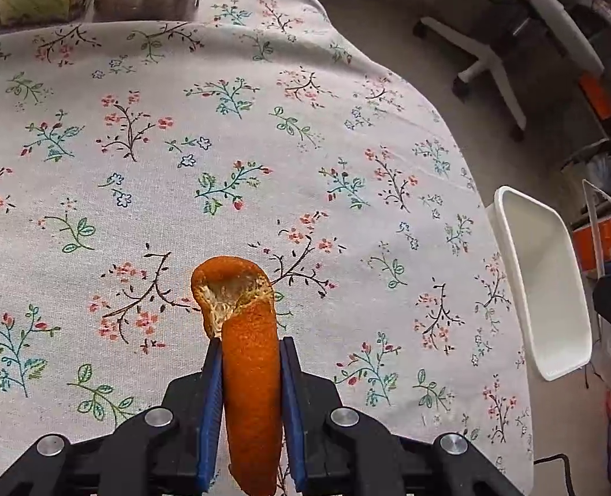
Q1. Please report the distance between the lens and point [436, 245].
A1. About 27 centimetres.

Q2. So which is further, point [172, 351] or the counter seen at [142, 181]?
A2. The counter seen at [142, 181].

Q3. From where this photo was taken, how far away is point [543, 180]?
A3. About 114 centimetres.

